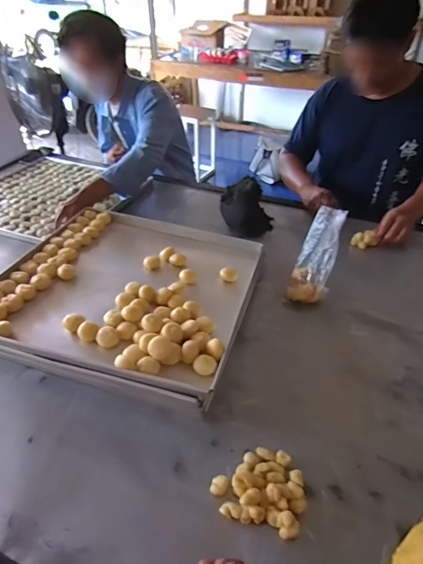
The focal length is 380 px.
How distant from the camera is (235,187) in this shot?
1.08 m

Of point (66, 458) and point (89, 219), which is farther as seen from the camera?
point (89, 219)

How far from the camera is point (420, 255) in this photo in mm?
1035

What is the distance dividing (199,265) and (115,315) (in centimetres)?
32.2

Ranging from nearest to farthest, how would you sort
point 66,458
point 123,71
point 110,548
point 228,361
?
point 110,548
point 66,458
point 228,361
point 123,71

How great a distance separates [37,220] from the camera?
1.16 metres

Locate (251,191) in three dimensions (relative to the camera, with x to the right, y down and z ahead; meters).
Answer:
(0.115, -0.262, 1.086)

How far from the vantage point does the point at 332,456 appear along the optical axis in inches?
23.50

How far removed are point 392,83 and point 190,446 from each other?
1.19 m

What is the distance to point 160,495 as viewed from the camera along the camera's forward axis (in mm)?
568

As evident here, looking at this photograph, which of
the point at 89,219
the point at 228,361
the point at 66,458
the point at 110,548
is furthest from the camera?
the point at 89,219

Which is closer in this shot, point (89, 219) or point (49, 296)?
point (49, 296)

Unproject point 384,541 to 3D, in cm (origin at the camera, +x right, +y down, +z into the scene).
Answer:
(23.4, 35.1, 50.7)

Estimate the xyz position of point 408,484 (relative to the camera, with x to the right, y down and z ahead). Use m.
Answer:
(0.297, 0.306, 0.567)

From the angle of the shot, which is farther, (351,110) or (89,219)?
(351,110)

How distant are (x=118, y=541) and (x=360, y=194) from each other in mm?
1186

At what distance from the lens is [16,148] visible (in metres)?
2.38

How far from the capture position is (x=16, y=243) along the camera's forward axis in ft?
3.52

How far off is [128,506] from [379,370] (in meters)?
0.51

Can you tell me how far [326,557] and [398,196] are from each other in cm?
113.0

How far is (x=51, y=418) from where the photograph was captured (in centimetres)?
65.7

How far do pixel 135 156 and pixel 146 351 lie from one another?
0.75 metres

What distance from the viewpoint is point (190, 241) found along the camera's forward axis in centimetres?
101.1
